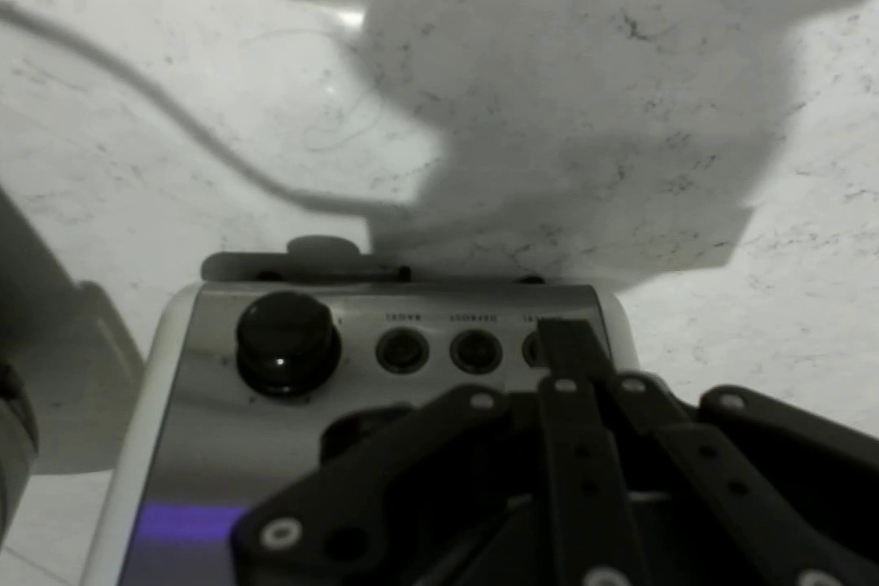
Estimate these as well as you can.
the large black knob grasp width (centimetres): 2.9
